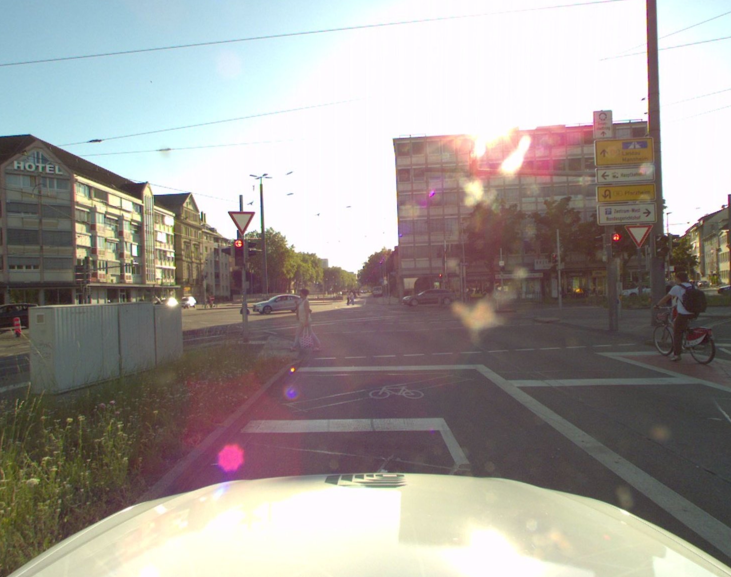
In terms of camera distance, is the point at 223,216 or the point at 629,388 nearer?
the point at 629,388

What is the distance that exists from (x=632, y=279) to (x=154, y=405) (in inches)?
2377

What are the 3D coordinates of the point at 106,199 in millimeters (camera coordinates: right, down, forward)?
(-34080, -11600, 63392)

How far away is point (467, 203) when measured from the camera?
205ft

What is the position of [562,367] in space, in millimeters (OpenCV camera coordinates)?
(3725, 1467, 9207)

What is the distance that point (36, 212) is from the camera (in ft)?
176

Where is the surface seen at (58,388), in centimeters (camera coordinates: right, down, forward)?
(-380, 123, 596)

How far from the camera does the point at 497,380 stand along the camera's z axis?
312 inches

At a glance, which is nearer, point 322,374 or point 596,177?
point 322,374

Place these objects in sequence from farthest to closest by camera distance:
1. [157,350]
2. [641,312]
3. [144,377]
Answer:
[641,312]
[157,350]
[144,377]

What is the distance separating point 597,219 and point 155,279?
73327 millimetres

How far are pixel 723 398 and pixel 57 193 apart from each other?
64261 millimetres

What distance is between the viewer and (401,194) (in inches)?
2298

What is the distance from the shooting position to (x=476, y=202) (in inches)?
2266

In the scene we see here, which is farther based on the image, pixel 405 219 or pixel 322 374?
pixel 405 219

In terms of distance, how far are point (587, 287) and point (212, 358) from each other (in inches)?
2231

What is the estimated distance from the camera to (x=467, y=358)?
1043 cm

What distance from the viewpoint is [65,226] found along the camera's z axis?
182ft

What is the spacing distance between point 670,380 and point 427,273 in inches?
1990

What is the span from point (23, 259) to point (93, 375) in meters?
57.5

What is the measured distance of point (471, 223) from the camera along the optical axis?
54.2m

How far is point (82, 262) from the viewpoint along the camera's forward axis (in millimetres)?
59921

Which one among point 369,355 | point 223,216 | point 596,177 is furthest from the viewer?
point 596,177
